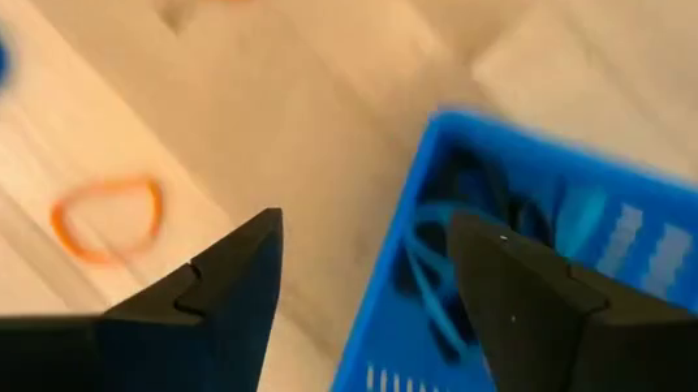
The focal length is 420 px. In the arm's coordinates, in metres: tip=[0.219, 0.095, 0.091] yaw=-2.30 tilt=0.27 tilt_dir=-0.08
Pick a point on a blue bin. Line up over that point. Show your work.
Blue bin: at (662, 220)
Spot straight below the gripper: (387, 162)
Error right in the image: about 0.112 m
Error up in the image: about -0.016 m
Image right, in the arm's axes = (cos(yaw), sin(yaw)) = (cos(-2.30), sin(-2.30)) = (-0.666, -0.746)
Image up, in the arm's axes = (-sin(yaw), cos(yaw)) = (0.746, -0.666)
Move = error right * image right + error up * image up = 0.112 * (-0.666, -0.746) + (-0.016) * (0.746, -0.666) = (-0.087, -0.073) m
Goal = tip + move = (0.219, 0.095) + (-0.087, -0.073) = (0.132, 0.022) m
Length of the move = sqrt((-0.087)^2 + (-0.073)^2) = 0.114 m
Lined up before the move (within 0.02 m)? 0.114 >= 0.02, so no
